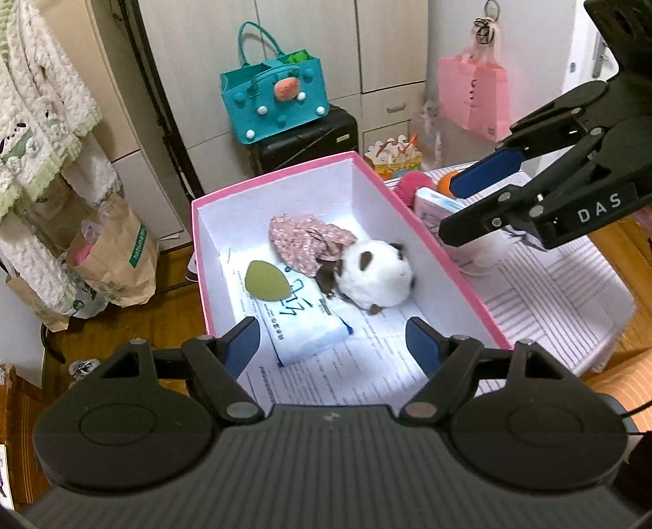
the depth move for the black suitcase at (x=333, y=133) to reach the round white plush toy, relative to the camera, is closer
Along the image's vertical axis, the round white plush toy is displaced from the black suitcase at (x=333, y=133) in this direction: down.
